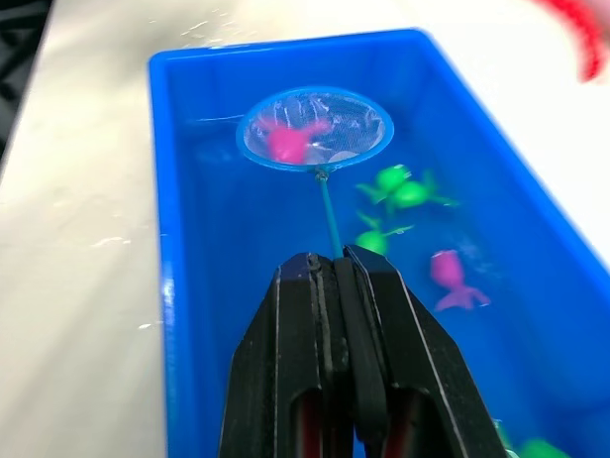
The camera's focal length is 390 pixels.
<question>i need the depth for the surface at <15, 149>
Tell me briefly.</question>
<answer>The surface at <15, 149> has a depth from the camera of 29.9 centimeters.</answer>
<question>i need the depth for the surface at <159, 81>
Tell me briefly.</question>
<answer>The surface at <159, 81> has a depth from the camera of 22.5 centimeters.</answer>
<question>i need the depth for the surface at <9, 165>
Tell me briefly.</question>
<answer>The surface at <9, 165> has a depth from the camera of 28.9 centimeters.</answer>
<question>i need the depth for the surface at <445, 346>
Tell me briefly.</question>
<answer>The surface at <445, 346> has a depth from the camera of 6.1 centimeters.</answer>
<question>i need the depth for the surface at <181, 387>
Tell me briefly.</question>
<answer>The surface at <181, 387> has a depth from the camera of 13.4 centimeters.</answer>
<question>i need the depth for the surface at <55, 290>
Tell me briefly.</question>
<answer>The surface at <55, 290> has a depth from the camera of 23.5 centimeters.</answer>
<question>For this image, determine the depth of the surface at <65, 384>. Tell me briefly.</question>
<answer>The estimated depth of the surface at <65, 384> from the camera is 20.7 centimeters.</answer>
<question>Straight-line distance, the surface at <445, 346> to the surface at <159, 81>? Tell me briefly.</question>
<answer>Measured in 3D, the distance from the surface at <445, 346> to the surface at <159, 81> is 22.1 centimeters.</answer>
